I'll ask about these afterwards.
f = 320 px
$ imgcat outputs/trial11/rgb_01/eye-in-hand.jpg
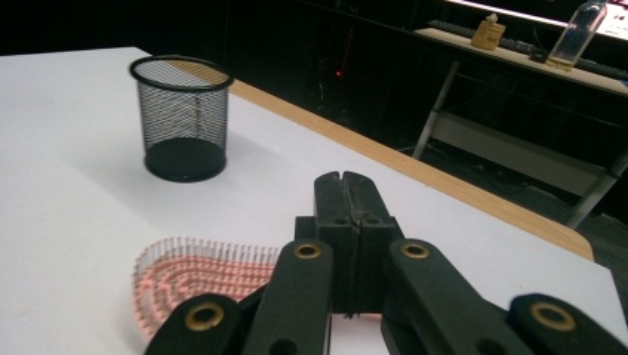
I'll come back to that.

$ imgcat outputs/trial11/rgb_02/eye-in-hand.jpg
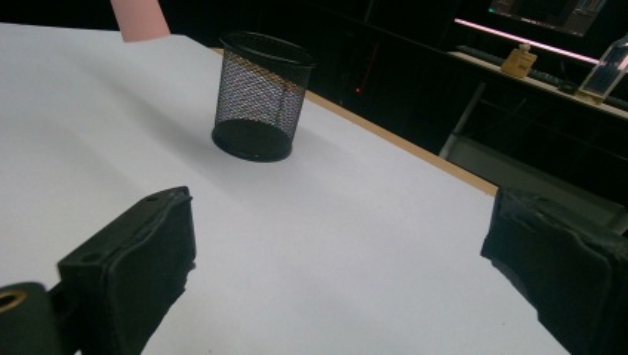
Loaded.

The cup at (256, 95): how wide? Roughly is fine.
76 mm
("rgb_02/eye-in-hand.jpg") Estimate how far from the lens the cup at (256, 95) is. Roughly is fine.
275 mm
